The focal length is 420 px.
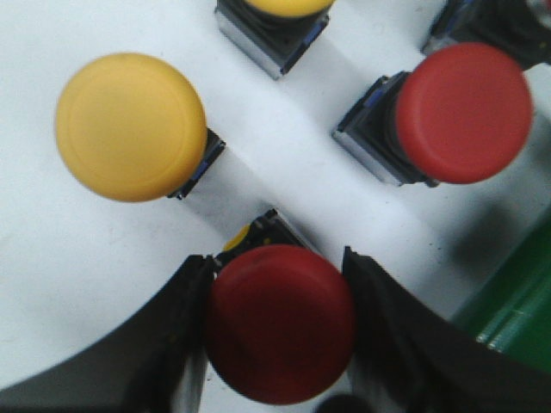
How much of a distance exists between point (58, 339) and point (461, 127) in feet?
0.584

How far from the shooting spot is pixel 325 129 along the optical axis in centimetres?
18.8

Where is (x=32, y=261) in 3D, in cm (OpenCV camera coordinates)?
(-10.3, 3.2, 18.0)

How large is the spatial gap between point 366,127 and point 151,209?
3.82 inches

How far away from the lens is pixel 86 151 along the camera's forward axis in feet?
0.351

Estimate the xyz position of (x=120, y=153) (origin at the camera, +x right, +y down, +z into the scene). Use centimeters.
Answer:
(-3.9, -0.9, 10.8)

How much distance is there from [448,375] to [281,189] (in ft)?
0.424

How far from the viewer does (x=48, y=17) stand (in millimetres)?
176

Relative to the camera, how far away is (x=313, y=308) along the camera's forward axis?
0.333 feet

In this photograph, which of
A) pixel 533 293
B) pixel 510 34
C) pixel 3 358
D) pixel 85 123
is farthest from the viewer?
pixel 3 358

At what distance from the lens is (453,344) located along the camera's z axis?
2.98 inches

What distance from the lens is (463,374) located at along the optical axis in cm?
6.4

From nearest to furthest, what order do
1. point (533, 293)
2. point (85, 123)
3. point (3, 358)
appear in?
1. point (85, 123)
2. point (533, 293)
3. point (3, 358)

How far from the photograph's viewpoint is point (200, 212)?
18.5cm

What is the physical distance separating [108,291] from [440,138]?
14.7 cm

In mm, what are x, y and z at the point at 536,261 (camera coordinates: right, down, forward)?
(80, 23, 130)

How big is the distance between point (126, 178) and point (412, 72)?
0.082 meters

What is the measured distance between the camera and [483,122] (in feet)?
0.382

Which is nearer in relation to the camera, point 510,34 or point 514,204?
point 510,34

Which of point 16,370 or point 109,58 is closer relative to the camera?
point 109,58

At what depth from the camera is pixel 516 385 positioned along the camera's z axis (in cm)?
6.1

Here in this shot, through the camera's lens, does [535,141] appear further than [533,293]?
Yes

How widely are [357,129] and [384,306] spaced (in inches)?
3.10
